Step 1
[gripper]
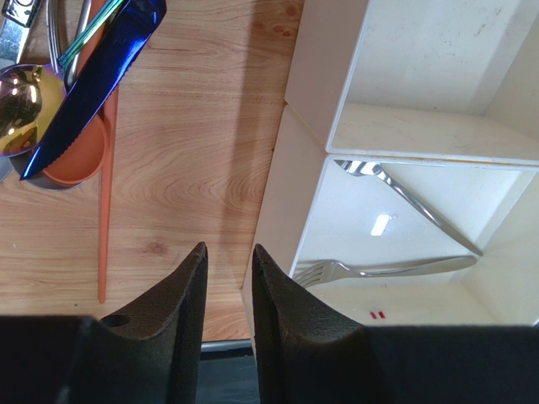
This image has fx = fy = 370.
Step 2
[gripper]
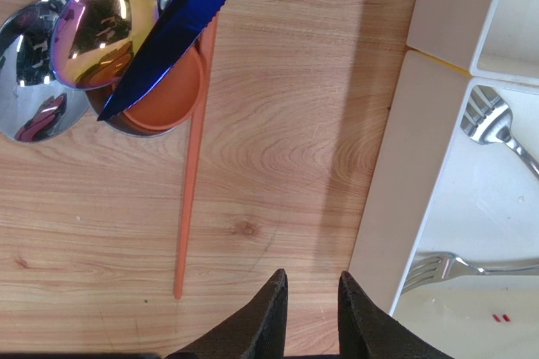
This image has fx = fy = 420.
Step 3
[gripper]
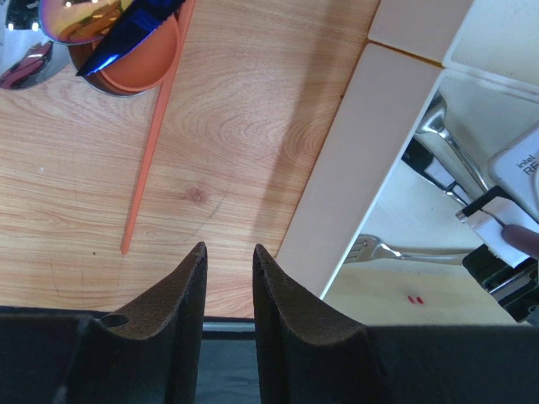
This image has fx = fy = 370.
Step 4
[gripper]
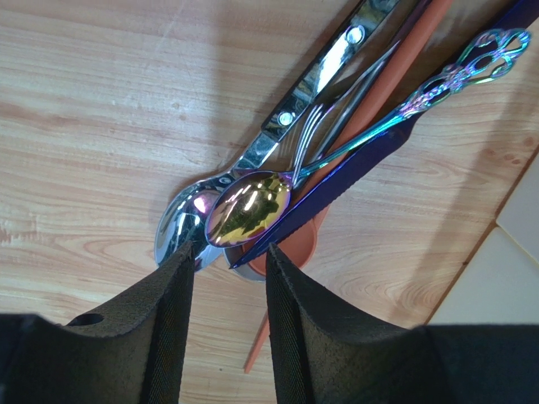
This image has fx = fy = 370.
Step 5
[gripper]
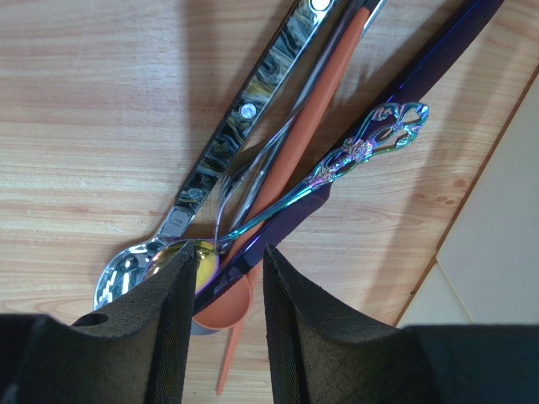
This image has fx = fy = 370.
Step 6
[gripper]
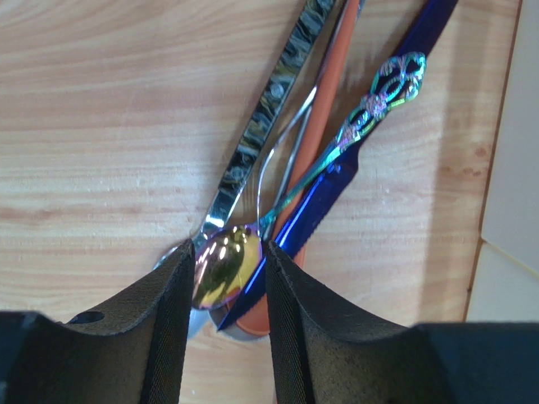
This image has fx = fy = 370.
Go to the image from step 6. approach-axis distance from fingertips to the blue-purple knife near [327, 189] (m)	0.045
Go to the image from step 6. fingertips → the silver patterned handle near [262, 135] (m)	0.068
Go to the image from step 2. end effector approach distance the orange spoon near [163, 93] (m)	0.090
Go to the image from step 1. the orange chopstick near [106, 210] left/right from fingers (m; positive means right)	-0.082
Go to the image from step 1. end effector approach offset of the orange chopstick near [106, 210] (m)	0.070
